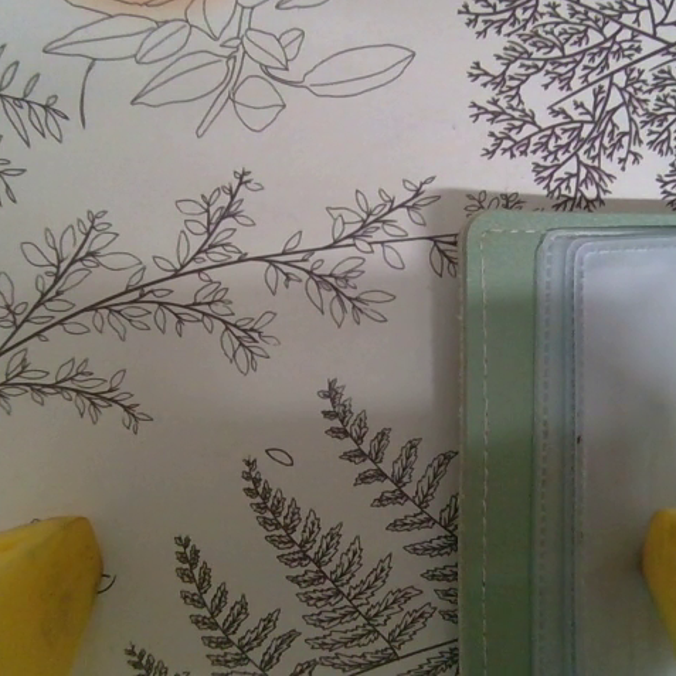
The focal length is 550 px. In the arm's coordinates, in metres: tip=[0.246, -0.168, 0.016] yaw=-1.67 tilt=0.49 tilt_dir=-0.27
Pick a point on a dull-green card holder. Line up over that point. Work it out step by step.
Dull-green card holder: pixel (502, 570)
Going straight down, the gripper lands at: (368, 529)
Offset right in the image ≈ 0.024 m
Offset up in the image ≈ -0.008 m
Image right, in the arm's axes = (cos(yaw), sin(yaw)) = (cos(-1.67), sin(-1.67)) = (-0.099, -0.995)
Image up, in the arm's axes = (-sin(yaw), cos(yaw)) = (0.995, -0.099)
Move = offset right * image right + offset up * image up = 0.024 * (-0.099, -0.995) + (-0.008) * (0.995, -0.099) = (-0.010, -0.023) m
Goal = tip + move = (0.246, -0.168) + (-0.010, -0.023) = (0.236, -0.191) m
Length of the move = sqrt((-0.010)^2 + (-0.023)^2) = 0.025 m
Lined up before the move (within 0.02 m)? 0.025 >= 0.02, so no
